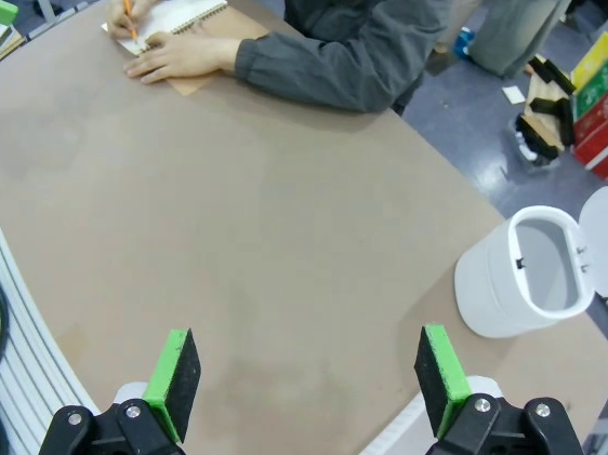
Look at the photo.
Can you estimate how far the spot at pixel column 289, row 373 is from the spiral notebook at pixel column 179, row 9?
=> 661 mm
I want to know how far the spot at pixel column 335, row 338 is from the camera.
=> 454 mm
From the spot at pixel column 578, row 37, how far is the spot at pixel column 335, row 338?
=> 3494 mm
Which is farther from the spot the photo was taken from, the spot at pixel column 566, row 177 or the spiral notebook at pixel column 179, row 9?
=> the spot at pixel column 566, row 177
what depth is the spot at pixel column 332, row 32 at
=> 695 mm
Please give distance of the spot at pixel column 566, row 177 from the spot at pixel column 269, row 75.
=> 1871 mm
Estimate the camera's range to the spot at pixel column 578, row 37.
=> 2453 mm
